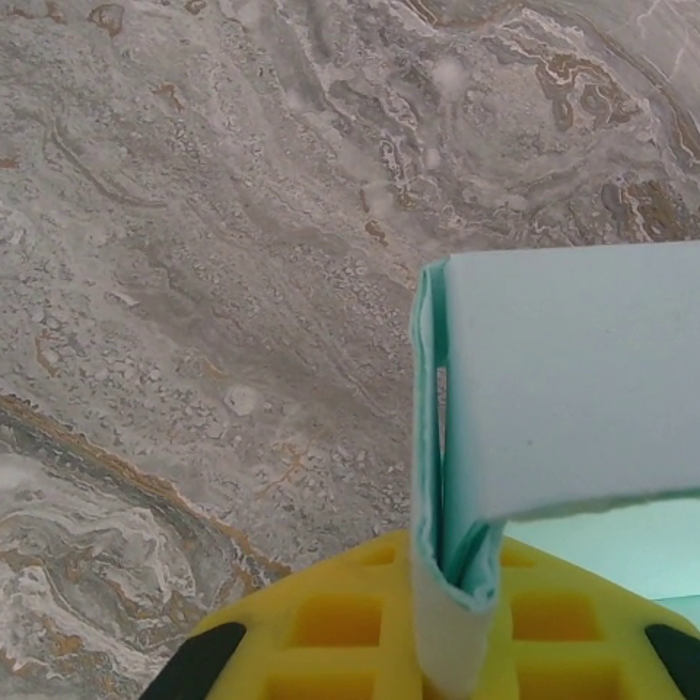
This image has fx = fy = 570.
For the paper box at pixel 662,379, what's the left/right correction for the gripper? For the paper box at pixel 662,379: 21 millimetres to the right.
